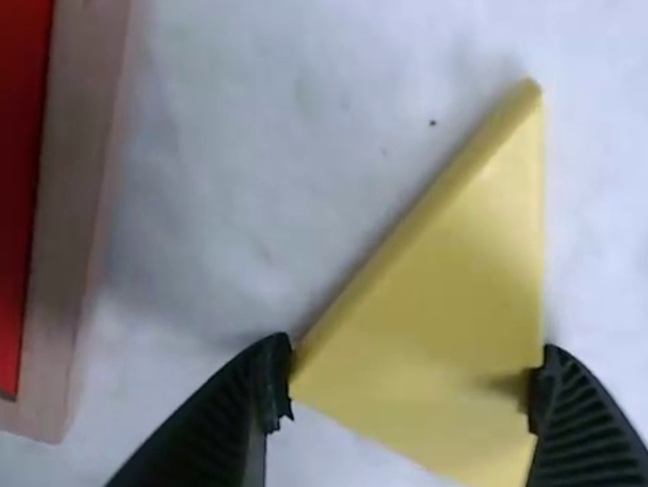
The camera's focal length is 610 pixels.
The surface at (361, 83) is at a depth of 0.09m.
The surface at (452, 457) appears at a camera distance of 0.13m.
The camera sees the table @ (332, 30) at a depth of 0.09m.
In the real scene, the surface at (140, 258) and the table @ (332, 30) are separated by 0.05m, point to point.
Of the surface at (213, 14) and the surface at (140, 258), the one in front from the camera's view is the surface at (213, 14).
